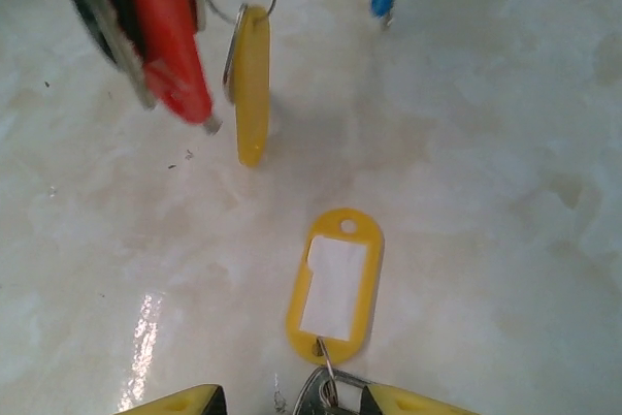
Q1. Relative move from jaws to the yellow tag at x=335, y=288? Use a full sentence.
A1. In the end effector's own frame, reaching the yellow tag at x=335, y=288 takes a move of 1cm right, 1cm up and 3cm forward.

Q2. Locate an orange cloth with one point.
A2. I can't tell, because I don't see any orange cloth.

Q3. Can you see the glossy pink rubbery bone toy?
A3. no

